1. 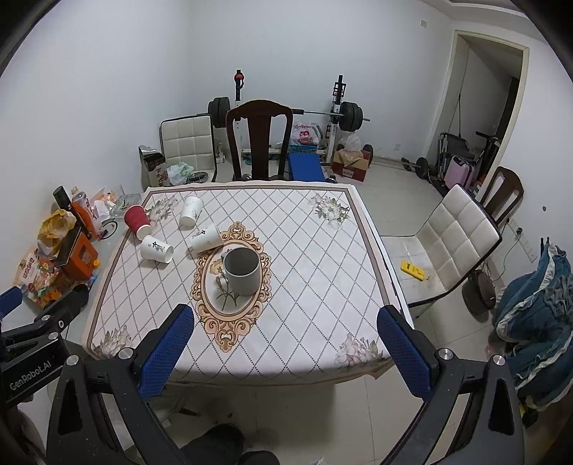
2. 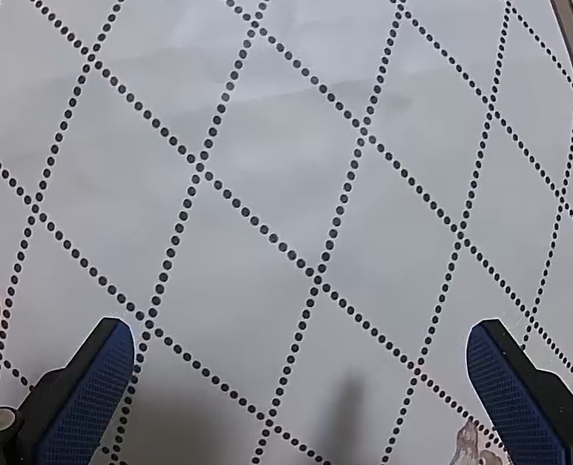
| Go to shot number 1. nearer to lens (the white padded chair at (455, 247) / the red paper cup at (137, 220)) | the red paper cup |
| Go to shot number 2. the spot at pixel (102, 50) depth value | 156mm |
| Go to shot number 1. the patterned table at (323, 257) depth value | 618mm |
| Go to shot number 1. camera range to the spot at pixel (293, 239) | 659mm |
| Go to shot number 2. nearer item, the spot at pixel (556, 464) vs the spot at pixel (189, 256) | the spot at pixel (556, 464) |
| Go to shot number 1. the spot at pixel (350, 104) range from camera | 1741mm |
